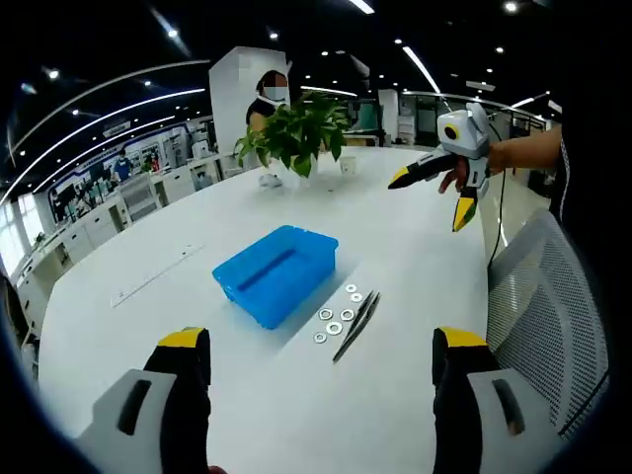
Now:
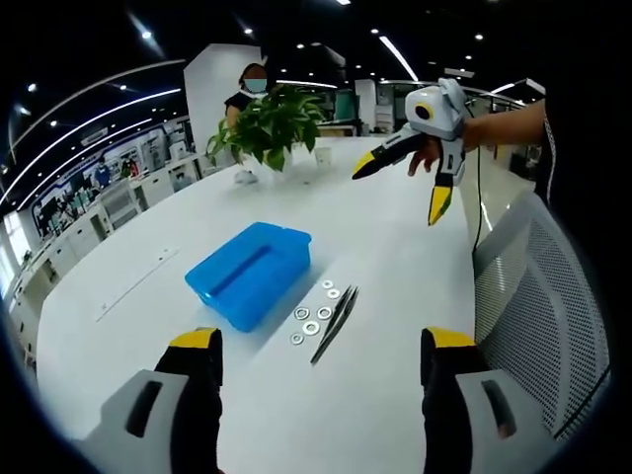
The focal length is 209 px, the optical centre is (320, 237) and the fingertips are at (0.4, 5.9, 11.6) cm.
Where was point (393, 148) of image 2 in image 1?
[426, 165]
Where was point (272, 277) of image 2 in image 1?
[298, 279]
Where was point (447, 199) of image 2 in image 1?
[471, 209]
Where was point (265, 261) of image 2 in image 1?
[291, 262]
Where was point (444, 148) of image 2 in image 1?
[471, 166]
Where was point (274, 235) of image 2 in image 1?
[301, 238]
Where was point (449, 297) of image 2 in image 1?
[465, 306]
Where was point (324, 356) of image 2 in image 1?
[345, 355]
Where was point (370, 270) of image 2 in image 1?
[391, 276]
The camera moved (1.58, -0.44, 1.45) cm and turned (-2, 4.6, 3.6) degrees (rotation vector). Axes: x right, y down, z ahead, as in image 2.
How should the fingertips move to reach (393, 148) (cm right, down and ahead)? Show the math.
Match in image 1: (426, 165)
Lens distortion: too large to triangulate
Depth by eye ≈ 26.7 cm
Right of the camera ≈ 10.5 cm
Down from the camera ≈ -12.8 cm
Offset = (right, down, depth) − fingertips = (10.5, -12.8, 26.7) − (0.4, 5.9, 11.6) = (10.1, -18.7, 15.1) cm
Would the fingertips close on that exact spot? no
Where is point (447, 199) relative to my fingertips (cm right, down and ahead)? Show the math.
Match in image 1: (471, 209)
Lens distortion: too large to triangulate
Depth by eye ≈ 22.9 cm
Right of the camera ≈ 16.4 cm
Down from the camera ≈ -4.8 cm
Offset = (right, down, depth) − fingertips = (16.4, -4.8, 22.9) − (0.4, 5.9, 11.6) = (16.0, -10.7, 11.3) cm
Would the fingertips close on that exact spot? no
